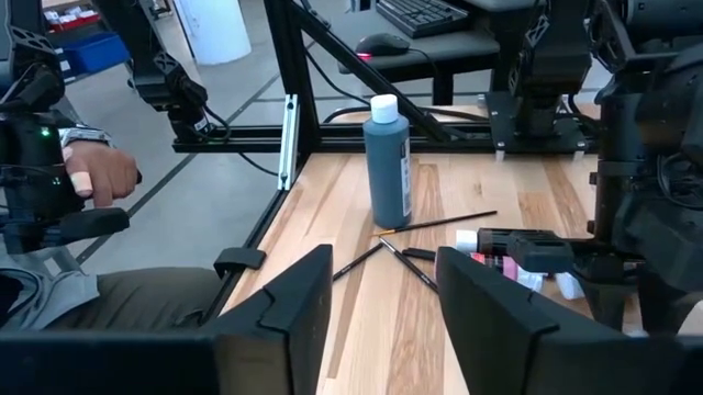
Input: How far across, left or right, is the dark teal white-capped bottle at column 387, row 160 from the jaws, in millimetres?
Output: right by 28 mm
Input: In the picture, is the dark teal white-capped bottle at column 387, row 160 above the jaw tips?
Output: yes
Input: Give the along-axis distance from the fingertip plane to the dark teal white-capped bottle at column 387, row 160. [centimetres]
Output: 28.0 cm
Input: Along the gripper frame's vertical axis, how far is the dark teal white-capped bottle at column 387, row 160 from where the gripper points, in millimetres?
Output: down by 42 mm
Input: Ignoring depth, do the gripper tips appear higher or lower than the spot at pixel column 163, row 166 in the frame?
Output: lower
